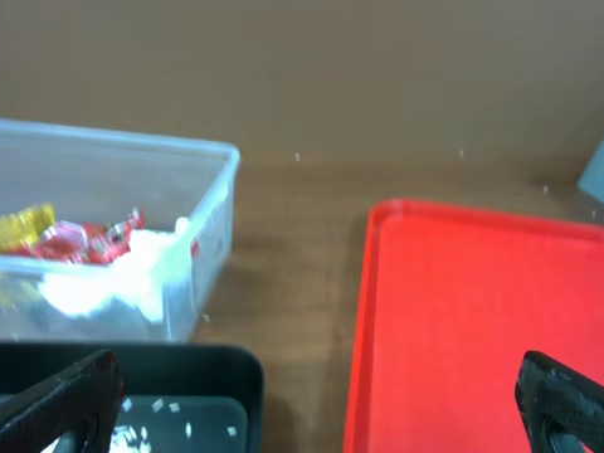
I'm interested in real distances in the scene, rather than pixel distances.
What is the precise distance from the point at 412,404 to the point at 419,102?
1.489ft

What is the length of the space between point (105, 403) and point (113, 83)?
535 millimetres

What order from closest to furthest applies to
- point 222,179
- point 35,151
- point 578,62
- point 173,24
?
point 222,179 < point 35,151 < point 173,24 < point 578,62

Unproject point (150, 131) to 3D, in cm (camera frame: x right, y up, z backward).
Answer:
(-20.8, 13.1, -57.2)

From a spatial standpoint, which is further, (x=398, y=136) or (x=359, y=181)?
(x=398, y=136)

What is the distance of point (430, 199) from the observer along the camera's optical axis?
0.500 m

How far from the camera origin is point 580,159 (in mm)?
646

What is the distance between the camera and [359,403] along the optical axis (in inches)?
10.03

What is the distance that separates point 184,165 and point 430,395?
270mm

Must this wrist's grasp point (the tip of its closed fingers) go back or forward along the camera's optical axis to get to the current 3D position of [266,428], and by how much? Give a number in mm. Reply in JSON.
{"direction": "forward", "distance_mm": 150}

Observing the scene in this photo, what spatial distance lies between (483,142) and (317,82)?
0.285 meters

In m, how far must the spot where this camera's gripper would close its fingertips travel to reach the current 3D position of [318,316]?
0.233

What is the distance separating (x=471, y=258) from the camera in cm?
39.5

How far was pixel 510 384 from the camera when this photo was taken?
27.3 cm

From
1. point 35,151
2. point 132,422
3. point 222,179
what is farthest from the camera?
point 35,151

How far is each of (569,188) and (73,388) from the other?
2.088 ft

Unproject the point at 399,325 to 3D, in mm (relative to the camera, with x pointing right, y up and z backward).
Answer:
(77, -78, -317)

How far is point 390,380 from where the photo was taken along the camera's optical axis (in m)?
0.274

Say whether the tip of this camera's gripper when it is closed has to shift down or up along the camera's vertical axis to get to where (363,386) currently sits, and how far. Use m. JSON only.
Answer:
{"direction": "down", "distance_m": 0.071}

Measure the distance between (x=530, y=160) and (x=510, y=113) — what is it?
8.2cm

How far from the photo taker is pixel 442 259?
0.393 meters

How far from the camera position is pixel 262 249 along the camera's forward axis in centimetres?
39.7

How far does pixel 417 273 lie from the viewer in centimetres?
37.2

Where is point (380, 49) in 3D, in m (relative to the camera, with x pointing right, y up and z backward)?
(0.106, 0.238, -0.544)

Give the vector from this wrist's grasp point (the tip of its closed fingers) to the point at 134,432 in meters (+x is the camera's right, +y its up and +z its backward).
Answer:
(-0.099, -0.083, -0.139)

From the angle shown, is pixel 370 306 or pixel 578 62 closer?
pixel 370 306

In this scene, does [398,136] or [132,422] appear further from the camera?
[398,136]
